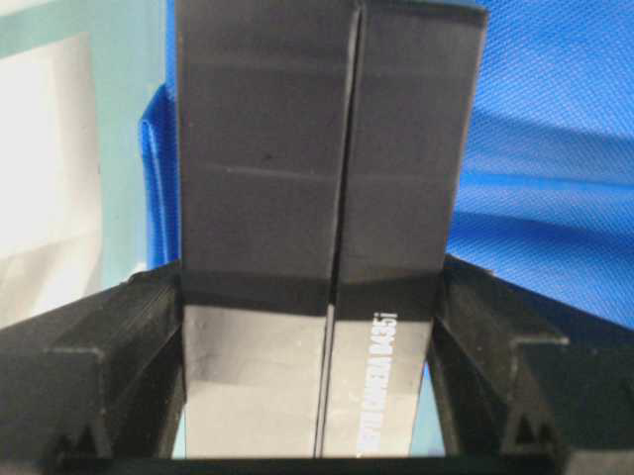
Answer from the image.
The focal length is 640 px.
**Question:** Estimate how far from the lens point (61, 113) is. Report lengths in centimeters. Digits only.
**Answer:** 14.8

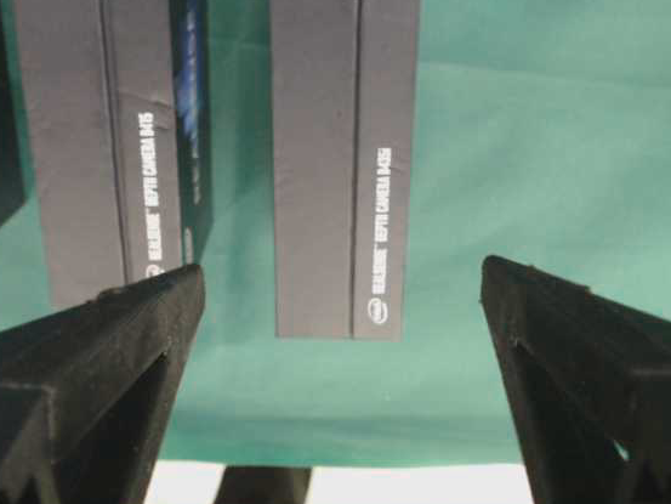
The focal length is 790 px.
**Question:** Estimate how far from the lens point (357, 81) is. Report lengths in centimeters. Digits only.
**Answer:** 28.5

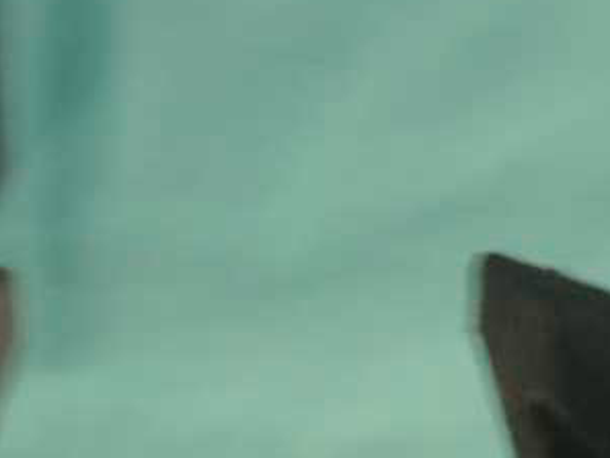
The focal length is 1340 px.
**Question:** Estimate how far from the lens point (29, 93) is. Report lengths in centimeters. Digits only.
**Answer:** 39.5

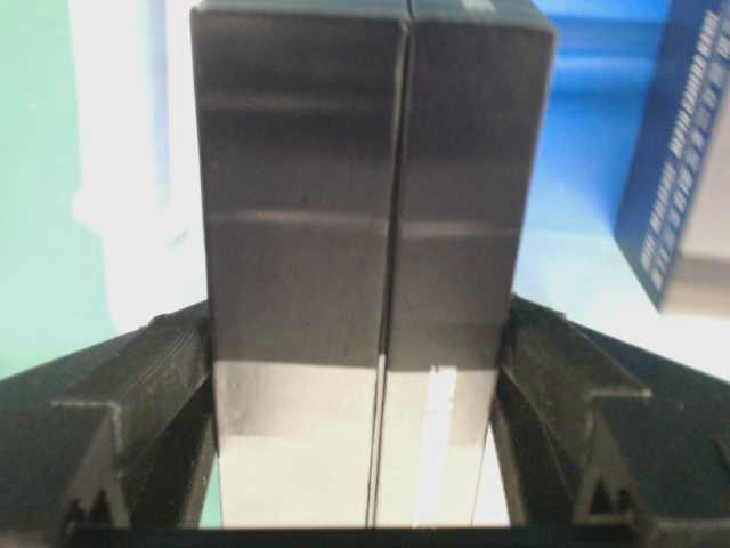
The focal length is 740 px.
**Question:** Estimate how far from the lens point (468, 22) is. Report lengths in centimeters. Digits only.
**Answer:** 10.5

